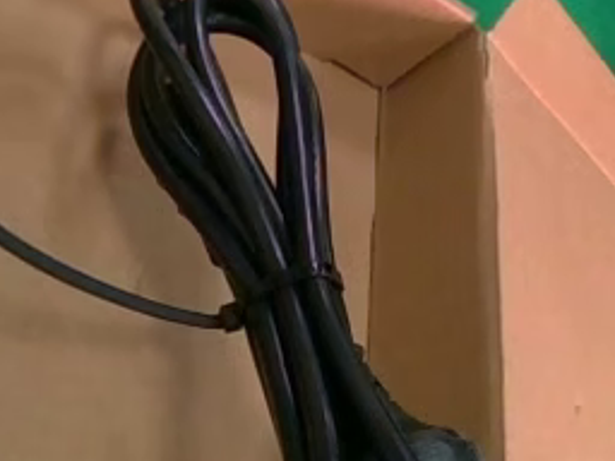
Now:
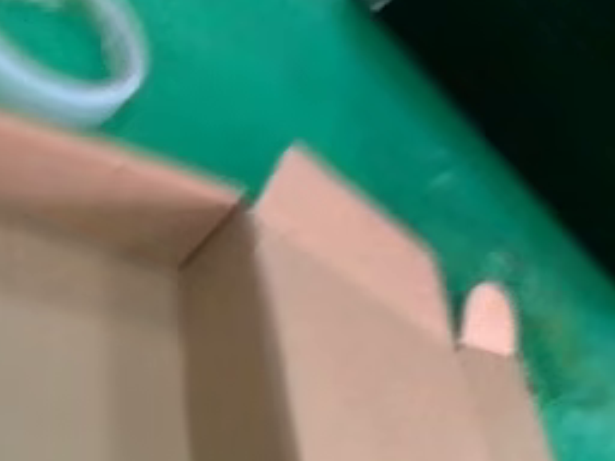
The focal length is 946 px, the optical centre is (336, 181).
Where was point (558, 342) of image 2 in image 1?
out of view
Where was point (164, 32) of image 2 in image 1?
out of view
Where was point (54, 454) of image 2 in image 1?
hidden
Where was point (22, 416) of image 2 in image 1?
hidden
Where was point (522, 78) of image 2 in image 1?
out of view
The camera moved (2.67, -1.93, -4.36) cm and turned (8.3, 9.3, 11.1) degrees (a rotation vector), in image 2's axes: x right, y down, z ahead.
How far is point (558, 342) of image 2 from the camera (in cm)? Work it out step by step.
Match in image 1: out of view, so can't triangulate
Depth by eye ≈ 57.9 cm
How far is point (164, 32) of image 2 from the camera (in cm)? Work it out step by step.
Match in image 1: out of view, so can't triangulate
Depth by eye ≈ 50.4 cm
